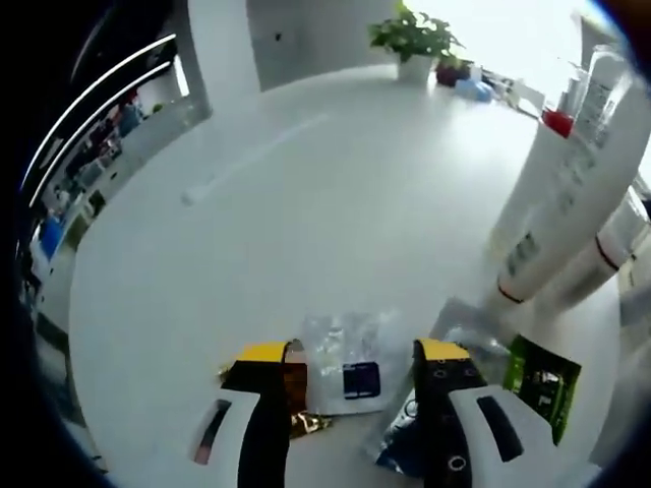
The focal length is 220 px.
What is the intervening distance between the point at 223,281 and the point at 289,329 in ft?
0.252

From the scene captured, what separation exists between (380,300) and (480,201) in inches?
6.14

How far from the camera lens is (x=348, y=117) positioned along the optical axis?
0.352 metres

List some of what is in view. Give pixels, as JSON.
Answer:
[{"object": "red band", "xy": [557, 123]}, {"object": "potted green plant", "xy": [412, 41]}, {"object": "crinkled gold foil sachet", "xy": [295, 390]}]

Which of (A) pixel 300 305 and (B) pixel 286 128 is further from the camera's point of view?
(B) pixel 286 128

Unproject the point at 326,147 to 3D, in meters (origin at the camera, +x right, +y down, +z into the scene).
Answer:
(-0.027, -0.143, 0.277)

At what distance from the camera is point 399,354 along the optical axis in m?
0.120

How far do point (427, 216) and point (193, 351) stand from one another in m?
0.232

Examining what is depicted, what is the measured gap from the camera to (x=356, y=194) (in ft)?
0.684

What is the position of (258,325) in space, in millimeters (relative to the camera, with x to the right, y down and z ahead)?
(-61, 54, 138)

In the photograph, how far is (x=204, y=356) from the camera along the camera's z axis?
0.402 ft

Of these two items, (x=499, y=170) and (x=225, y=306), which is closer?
(x=225, y=306)

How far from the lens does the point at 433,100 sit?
0.444 meters

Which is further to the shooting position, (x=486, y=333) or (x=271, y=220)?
(x=271, y=220)

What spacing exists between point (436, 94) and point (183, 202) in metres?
0.720

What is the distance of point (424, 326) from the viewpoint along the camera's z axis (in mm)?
128

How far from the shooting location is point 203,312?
144 mm

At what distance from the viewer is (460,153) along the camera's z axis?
10.05 inches
